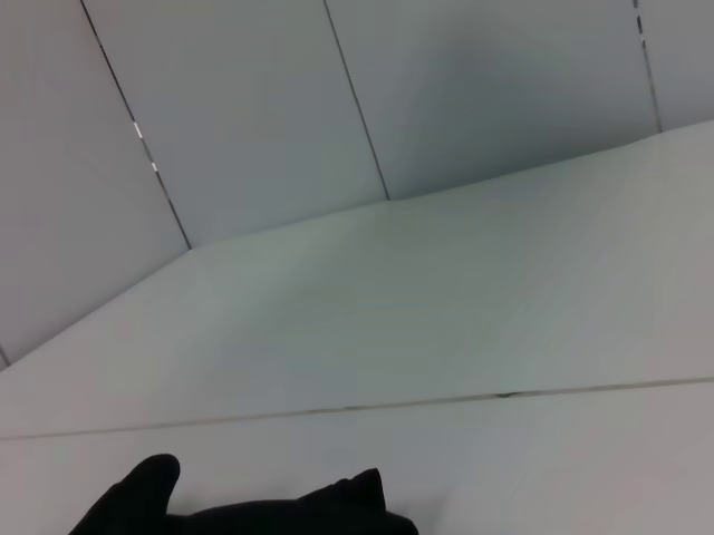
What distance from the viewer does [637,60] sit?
2.717 ft

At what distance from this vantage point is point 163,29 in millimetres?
1035

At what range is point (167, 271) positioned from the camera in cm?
110.7

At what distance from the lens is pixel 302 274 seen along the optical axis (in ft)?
2.699

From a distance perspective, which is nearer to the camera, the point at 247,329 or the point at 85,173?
the point at 247,329

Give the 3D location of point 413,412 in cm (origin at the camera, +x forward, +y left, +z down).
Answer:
(43.0, -3.2, 9.1)

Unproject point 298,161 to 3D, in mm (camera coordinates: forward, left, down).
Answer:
(1055, 101, -170)

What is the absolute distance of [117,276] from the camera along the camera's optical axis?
3.490 ft

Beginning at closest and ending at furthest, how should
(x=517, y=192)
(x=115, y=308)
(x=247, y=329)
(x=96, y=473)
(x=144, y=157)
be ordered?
(x=96, y=473)
(x=247, y=329)
(x=517, y=192)
(x=115, y=308)
(x=144, y=157)

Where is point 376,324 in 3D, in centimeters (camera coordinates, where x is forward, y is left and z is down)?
(59.2, -1.2, 4.8)

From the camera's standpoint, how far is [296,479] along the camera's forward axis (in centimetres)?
40.3

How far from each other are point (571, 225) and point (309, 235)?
1.449 ft

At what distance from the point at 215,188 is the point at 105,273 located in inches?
8.80

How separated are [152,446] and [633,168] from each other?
1.913 feet

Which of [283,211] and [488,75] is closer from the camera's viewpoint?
[488,75]

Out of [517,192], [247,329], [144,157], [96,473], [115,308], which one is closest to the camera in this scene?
[96,473]

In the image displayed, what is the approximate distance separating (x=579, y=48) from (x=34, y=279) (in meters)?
0.786

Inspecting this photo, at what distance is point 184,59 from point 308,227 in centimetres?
31.9

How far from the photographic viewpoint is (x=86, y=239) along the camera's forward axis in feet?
3.362

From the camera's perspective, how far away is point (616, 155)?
2.771 ft

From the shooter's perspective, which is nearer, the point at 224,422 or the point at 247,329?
the point at 224,422

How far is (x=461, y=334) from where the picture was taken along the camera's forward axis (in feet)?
1.686

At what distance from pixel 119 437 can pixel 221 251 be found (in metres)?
0.586
